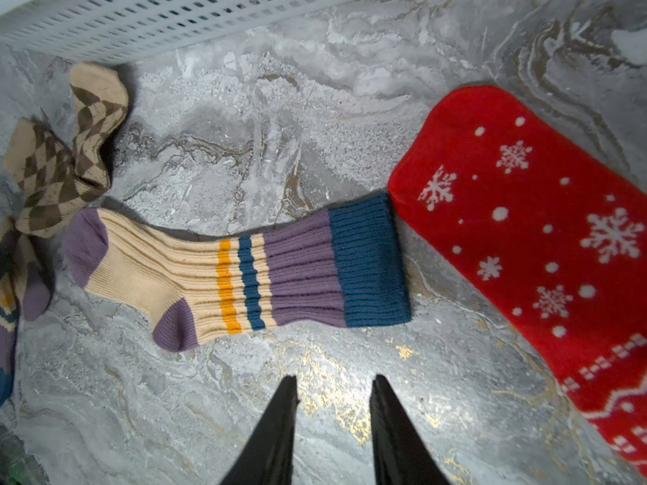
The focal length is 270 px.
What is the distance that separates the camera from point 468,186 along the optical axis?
0.146 m

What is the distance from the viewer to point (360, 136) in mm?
178

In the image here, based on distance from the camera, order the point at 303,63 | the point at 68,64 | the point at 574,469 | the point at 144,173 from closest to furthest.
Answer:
the point at 574,469 < the point at 303,63 < the point at 144,173 < the point at 68,64

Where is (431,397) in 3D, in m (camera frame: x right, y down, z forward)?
(0.065, 0.086, 0.160)

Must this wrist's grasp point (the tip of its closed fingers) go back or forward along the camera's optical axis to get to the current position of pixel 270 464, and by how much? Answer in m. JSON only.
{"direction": "back", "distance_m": 0.033}

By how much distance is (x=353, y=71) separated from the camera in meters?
0.180

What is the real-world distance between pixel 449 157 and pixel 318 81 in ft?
0.343

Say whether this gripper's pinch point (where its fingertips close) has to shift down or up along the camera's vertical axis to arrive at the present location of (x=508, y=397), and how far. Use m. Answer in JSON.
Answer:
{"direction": "down", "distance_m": 0.029}

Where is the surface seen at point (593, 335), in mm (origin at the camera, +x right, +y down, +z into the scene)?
(127, 41, 121)

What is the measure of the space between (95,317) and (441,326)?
33.0 centimetres

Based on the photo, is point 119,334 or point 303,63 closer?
point 303,63

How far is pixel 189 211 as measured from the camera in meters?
0.239

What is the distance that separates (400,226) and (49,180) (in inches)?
14.34

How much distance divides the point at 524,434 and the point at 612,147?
0.144 metres

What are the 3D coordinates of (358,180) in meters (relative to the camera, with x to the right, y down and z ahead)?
(0.024, -0.039, 0.179)

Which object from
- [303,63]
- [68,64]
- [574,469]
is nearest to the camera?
[574,469]

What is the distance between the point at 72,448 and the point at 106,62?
377 millimetres

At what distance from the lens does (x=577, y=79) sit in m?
0.131

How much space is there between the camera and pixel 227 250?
215 millimetres

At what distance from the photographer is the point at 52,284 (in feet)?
1.056

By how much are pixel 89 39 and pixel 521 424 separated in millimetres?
402

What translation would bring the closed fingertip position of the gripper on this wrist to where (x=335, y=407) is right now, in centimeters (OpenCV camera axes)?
(0.3, 5.5, 8.9)

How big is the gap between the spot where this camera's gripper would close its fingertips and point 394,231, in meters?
0.095

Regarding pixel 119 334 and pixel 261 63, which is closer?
pixel 261 63

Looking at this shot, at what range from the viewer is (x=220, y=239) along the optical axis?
0.226 m

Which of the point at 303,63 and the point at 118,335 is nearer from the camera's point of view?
the point at 303,63

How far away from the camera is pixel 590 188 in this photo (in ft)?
0.403
